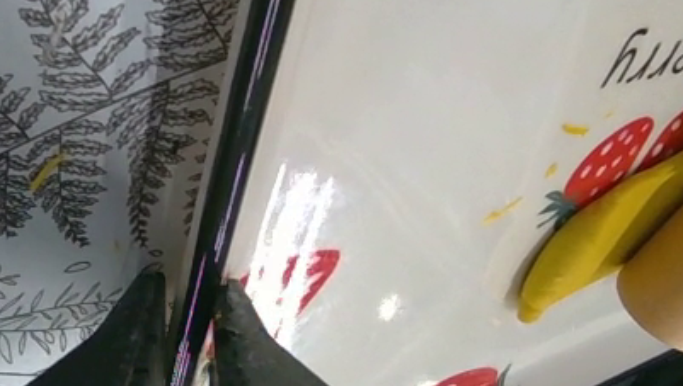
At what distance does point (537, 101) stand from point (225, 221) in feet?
0.289

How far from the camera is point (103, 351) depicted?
9.5 cm

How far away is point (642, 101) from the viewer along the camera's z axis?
22.2 cm

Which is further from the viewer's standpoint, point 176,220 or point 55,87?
point 176,220

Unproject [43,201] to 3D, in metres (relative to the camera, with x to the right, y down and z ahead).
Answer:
(-0.049, 0.001, 0.115)

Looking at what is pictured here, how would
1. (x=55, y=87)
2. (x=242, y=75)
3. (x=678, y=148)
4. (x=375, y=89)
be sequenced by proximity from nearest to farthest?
(x=55, y=87), (x=242, y=75), (x=375, y=89), (x=678, y=148)

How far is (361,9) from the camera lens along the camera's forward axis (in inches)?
5.27

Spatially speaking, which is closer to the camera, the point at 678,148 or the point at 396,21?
the point at 396,21

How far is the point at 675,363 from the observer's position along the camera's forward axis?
1.514 feet

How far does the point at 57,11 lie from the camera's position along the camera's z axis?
3.81 inches

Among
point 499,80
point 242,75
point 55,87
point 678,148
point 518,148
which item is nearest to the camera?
point 55,87

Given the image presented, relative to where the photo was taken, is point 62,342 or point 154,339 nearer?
point 154,339

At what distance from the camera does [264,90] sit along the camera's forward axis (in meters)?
0.129

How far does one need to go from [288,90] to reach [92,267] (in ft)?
0.160

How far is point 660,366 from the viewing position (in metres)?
0.444

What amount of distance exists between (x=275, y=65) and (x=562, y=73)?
0.087 metres

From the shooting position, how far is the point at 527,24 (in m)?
0.166

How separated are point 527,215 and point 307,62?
113mm

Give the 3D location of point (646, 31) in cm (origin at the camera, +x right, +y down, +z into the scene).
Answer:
(7.3, -4.0, 19.9)

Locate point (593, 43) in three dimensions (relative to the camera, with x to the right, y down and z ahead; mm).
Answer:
(58, -35, 187)

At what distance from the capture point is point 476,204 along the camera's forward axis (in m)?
0.203

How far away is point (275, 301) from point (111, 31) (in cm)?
8.7

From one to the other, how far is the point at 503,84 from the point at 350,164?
0.042 meters
